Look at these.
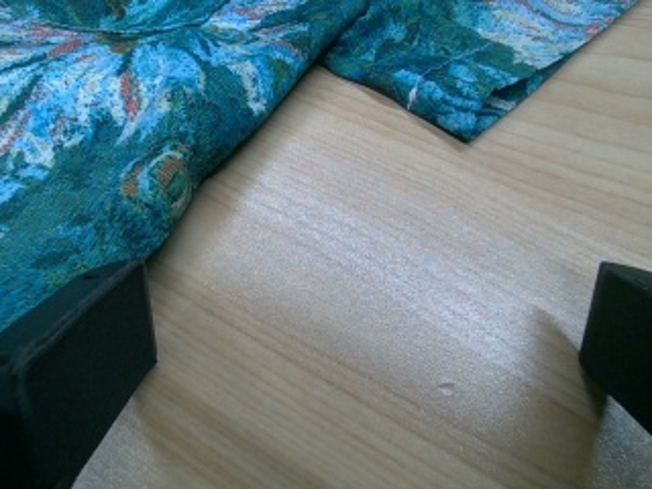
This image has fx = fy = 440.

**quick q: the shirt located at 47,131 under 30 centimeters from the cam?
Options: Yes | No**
Yes

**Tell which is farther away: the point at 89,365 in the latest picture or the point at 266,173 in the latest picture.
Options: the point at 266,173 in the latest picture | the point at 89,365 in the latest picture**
the point at 266,173 in the latest picture

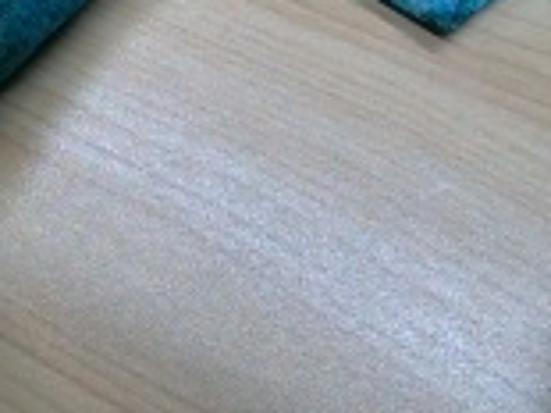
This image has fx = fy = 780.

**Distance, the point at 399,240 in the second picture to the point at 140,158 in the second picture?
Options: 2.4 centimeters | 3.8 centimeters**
3.8 centimeters

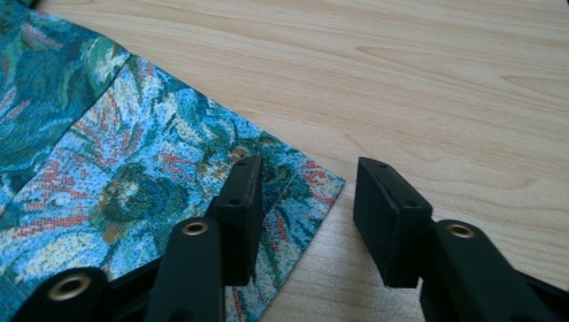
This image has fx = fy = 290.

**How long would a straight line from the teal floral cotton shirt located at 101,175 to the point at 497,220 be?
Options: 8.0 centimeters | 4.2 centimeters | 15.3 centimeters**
15.3 centimeters

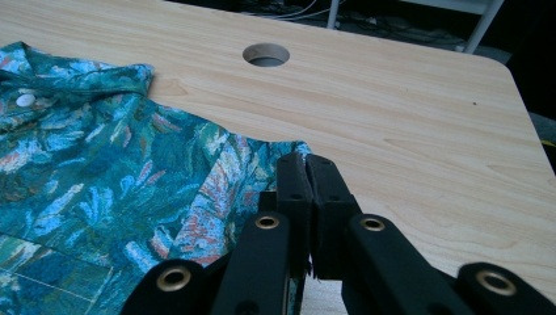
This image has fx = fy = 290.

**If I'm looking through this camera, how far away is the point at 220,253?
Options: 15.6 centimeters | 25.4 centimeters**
15.6 centimeters

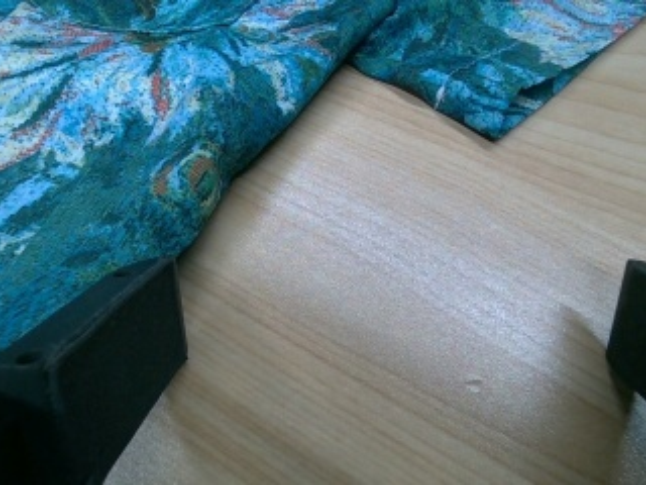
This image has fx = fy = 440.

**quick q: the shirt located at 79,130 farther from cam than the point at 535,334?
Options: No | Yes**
Yes

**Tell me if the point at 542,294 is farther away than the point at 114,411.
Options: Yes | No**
Yes

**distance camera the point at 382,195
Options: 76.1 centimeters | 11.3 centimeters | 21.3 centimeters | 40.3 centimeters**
11.3 centimeters

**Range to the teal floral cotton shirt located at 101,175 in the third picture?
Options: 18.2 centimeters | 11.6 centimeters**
11.6 centimeters

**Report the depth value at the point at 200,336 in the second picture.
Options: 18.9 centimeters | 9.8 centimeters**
9.8 centimeters

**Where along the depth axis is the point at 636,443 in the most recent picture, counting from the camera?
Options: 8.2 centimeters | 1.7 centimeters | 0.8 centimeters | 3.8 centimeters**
8.2 centimeters

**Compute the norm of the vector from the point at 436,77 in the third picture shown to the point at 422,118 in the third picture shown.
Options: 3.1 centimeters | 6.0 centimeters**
3.1 centimeters

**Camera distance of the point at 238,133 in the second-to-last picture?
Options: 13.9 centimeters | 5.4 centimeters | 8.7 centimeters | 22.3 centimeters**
22.3 centimeters

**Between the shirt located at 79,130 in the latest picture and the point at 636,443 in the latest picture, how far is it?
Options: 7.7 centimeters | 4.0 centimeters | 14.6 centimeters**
14.6 centimeters

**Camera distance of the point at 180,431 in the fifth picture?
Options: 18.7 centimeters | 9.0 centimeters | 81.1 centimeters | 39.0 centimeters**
9.0 centimeters

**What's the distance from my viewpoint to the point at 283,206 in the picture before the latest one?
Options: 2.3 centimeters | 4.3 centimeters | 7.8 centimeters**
7.8 centimeters

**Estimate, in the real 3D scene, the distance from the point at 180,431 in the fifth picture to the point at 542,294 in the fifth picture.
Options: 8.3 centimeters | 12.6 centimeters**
8.3 centimeters

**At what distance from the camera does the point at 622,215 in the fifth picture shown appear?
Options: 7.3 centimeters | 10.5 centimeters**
10.5 centimeters

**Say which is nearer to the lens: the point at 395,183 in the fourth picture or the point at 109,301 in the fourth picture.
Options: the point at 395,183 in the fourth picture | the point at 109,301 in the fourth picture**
the point at 109,301 in the fourth picture

